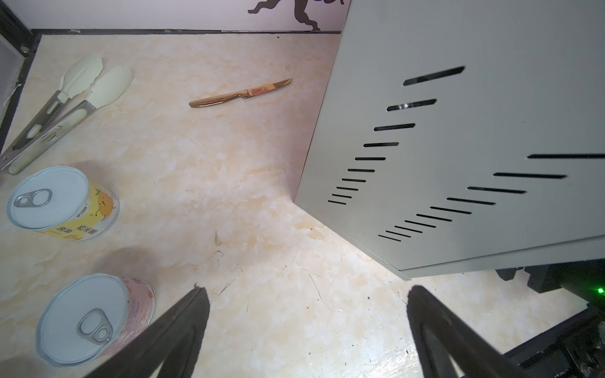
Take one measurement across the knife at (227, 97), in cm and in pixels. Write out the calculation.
Physical size ≈ 20.3 cm
Edge pixels: (190, 106), (288, 84)
Apparent size = sqrt((288 - 190)^2 + (106 - 84)^2) = 100 px
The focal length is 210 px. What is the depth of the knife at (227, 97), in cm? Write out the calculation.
Depth = focal length * physical size / apparent size = 210 * 20.3 / 100 = 42.6 cm
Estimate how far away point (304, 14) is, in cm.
56.2
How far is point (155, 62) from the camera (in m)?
0.433
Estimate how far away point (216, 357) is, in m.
0.256
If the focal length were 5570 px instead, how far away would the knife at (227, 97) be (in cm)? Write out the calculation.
Depth = focal length * physical size / apparent size = 5570 * 20.3 / 100 = 1130.7 cm
